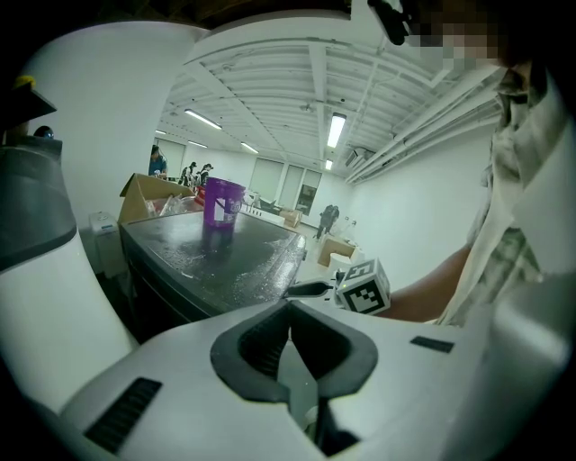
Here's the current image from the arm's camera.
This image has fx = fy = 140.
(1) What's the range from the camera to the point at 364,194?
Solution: about 4.04 m
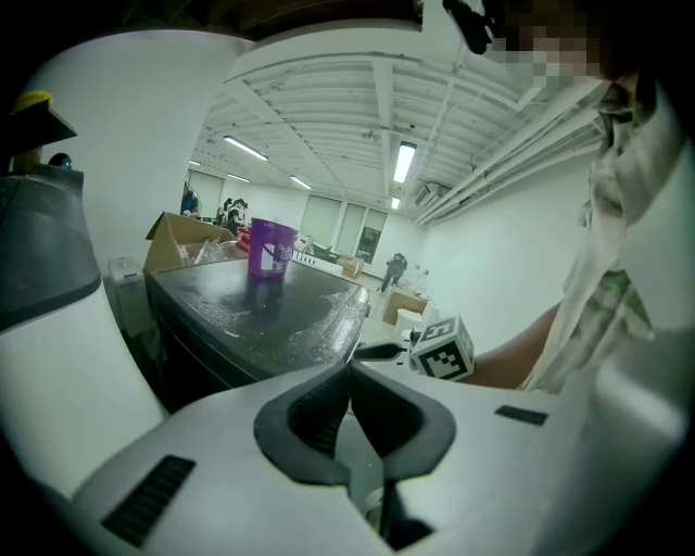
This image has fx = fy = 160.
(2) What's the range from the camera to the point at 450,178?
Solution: about 2.44 m
